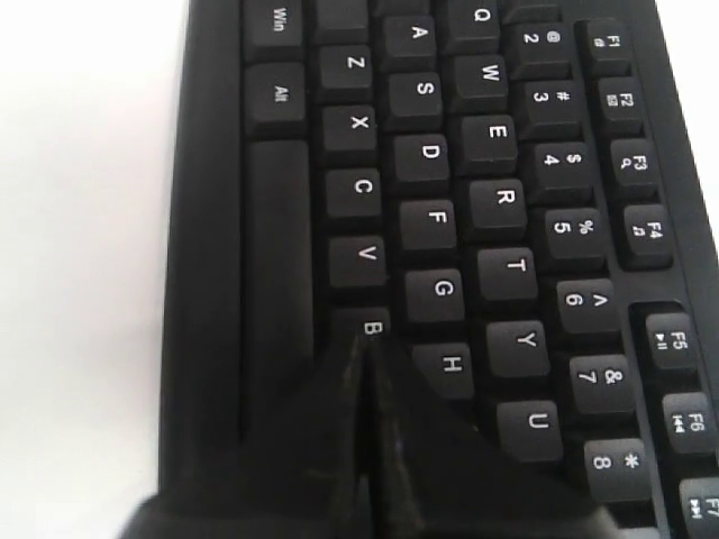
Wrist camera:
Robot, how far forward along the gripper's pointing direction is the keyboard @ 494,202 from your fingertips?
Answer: 0.041m.
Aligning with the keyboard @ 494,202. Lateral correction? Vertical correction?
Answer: 0.035m to the right; 0.033m up.
